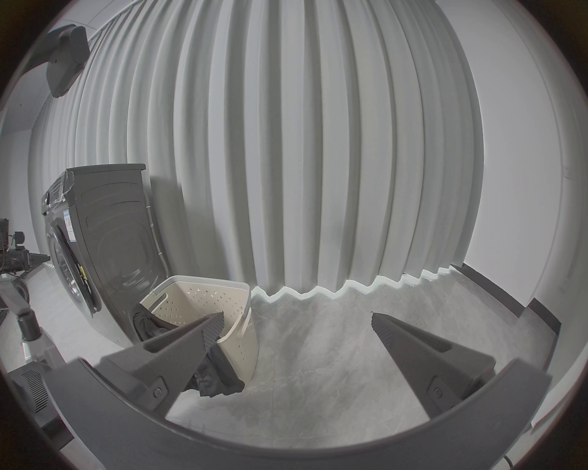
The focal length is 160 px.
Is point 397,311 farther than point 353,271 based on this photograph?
No

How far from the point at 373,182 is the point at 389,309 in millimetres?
734

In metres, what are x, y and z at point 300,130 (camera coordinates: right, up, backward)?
(0.028, 0.485, -0.662)

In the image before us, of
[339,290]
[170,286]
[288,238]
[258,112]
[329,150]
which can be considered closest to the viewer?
[170,286]

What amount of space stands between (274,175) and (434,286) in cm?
133.5

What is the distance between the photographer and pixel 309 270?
3.004 ft

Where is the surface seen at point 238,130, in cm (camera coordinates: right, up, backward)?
(-27.5, 51.4, -67.5)

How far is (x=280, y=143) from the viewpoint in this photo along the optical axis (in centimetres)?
72.7

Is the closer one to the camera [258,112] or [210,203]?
[258,112]

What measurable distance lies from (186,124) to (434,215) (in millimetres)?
1537

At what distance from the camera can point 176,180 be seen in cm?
76.3

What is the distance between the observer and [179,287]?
56.1cm

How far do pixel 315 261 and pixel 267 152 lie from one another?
2.098 ft

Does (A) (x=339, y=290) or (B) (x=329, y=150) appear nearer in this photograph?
(B) (x=329, y=150)

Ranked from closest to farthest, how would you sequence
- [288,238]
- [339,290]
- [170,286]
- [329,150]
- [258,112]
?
1. [170,286]
2. [258,112]
3. [329,150]
4. [288,238]
5. [339,290]

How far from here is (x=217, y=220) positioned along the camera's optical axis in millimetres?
854

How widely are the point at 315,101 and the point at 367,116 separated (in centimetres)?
29.0

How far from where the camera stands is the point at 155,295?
453 millimetres

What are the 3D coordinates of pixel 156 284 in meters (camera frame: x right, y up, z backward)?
(-0.703, -0.254, -0.633)

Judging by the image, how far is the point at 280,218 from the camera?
0.85m

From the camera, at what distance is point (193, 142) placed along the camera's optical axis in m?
0.66

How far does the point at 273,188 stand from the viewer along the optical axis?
765mm

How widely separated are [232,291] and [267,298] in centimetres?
44.5
